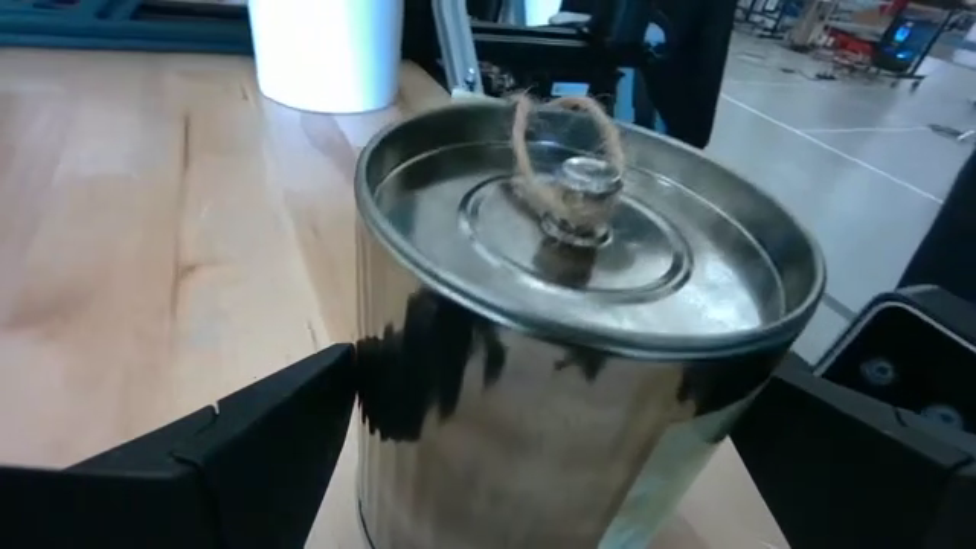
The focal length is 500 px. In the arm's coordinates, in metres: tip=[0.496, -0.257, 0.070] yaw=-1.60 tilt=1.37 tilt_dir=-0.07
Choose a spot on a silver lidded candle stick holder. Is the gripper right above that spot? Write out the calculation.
Silver lidded candle stick holder: at (610, 366)
Spot straight below the gripper: (538, 366)
Gap right in the image ≈ 0.000 m
Gap up in the image ≈ -0.036 m
Image right, in the arm's axes = (cos(yaw), sin(yaw)) = (cos(-1.60), sin(-1.60)) = (-0.029, -1.000)
Image up, in the arm's axes = (-sin(yaw), cos(yaw)) = (1.000, -0.029)
Move = gap right × image right + gap up × image up = 0.000 × (-0.029, -1.000) + (-0.036) × (1.000, -0.029) = (-0.036, 0.001) m
Goal = tip + move = (0.496, -0.257) + (-0.036, 0.001) = (0.460, -0.256) m
Length of the move = √((-0.036)² + 0.001²) = 0.036 m
Lined up (within 0.02 m)? 0.036 ≥ 0.02, so no
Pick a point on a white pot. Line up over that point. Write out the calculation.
White pot: at (325, 55)
Spot straight below the gripper: (538, 366)
Gap right in the image ≈ -0.116 m
Gap up in the image ≈ 0.248 m
Image right, in the arm's axes = (cos(yaw), sin(yaw)) = (cos(-1.60), sin(-1.60)) = (-0.029, -1.000)
Image up, in the arm's axes = (-sin(yaw), cos(yaw)) = (1.000, -0.029)
Move = gap right × image right + gap up × image up = -0.116 × (-0.029, -1.000) + 0.248 × (1.000, -0.029) = (0.251, 0.109) m
Goal = tip + move = (0.496, -0.257) + (0.251, 0.109) = (0.747, -0.148) m
Length of the move = √(0.251² + 0.109²) = 0.274 m
Lined up before moving (within 0.02 m)? 0.274 ≥ 0.02, so no
